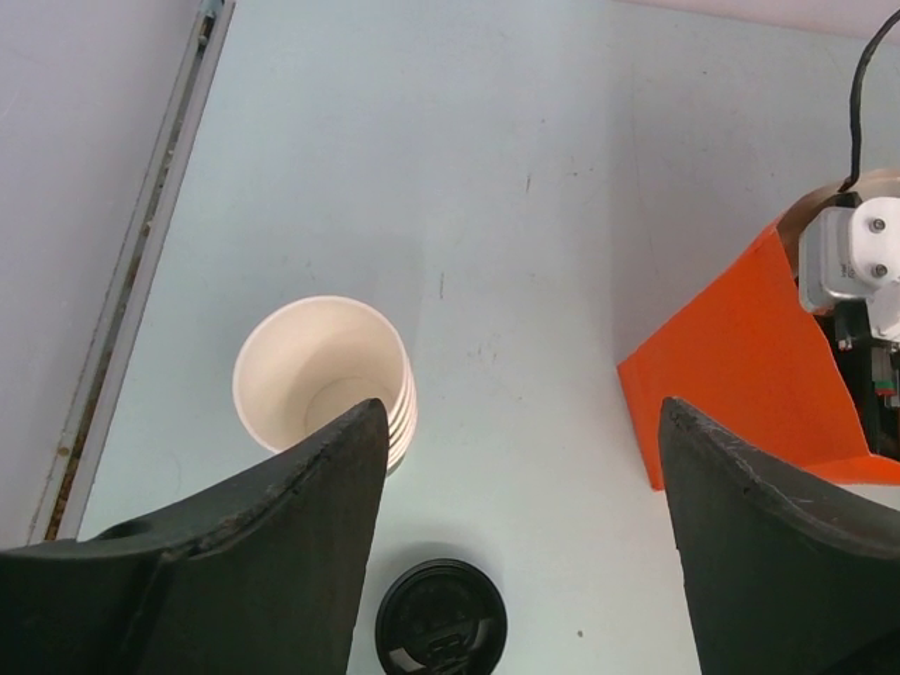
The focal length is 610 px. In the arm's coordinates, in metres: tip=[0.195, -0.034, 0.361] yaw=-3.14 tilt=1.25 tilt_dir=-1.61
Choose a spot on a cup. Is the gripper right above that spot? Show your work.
Cup: pixel (321, 359)
Where the gripper would land: (471, 522)
Gap right in the picture ≈ -0.101 m
Gap up in the picture ≈ 0.086 m
Picture right, in the arm's axes = (cos(yaw), sin(yaw)) = (cos(-3.14), sin(-3.14)) = (-1.000, -0.002)
Picture up, in the arm's axes = (-sin(yaw), cos(yaw)) = (0.002, -1.000)
Move = gap right · picture right + gap up · picture up = -0.101 · (-1.000, -0.002) + 0.086 · (0.002, -1.000) = (0.101, -0.086) m
Target = tip + move = (0.195, -0.034) + (0.101, -0.086) = (0.296, -0.120) m
Length of the move = √(0.101² + (-0.086)²) = 0.133 m
Lined up (within 0.02 m)? 0.133 ≥ 0.02, so no
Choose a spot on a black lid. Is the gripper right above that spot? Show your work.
Black lid: pixel (440, 615)
Where the gripper would land: (471, 522)
Gap right in the picture ≈ -0.021 m
Gap up in the picture ≈ -0.066 m
Picture right, in the arm's axes = (cos(yaw), sin(yaw)) = (cos(-3.14), sin(-3.14)) = (-1.000, -0.002)
Picture up, in the arm's axes = (-sin(yaw), cos(yaw)) = (0.002, -1.000)
Move = gap right · picture right + gap up · picture up = -0.021 · (-1.000, -0.002) + (-0.066) · (0.002, -1.000) = (0.021, 0.066) m
Target = tip + move = (0.195, -0.034) + (0.021, 0.066) = (0.216, 0.032) m
Length of the move = √(0.021² + 0.066²) = 0.069 m
Lined up (within 0.02 m)? 0.069 ≥ 0.02, so no
